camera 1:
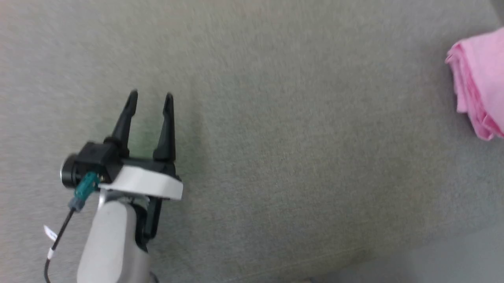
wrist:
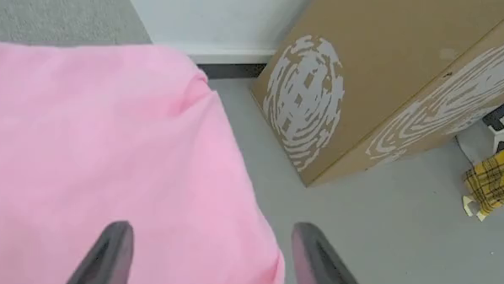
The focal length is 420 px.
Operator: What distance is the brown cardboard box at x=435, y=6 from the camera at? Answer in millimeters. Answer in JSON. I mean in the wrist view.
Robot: {"estimate_mm": 579}
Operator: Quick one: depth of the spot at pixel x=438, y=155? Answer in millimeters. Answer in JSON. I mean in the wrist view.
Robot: {"estimate_mm": 964}
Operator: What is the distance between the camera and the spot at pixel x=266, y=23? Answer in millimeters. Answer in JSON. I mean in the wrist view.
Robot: {"estimate_mm": 826}
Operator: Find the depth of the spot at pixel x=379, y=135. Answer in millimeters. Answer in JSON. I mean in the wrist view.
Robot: {"estimate_mm": 681}
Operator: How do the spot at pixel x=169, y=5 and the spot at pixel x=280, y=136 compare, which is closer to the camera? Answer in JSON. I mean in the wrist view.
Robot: {"estimate": "spot at pixel x=169, y=5"}
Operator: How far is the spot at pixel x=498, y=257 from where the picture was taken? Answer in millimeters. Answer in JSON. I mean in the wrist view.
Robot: {"estimate_mm": 853}
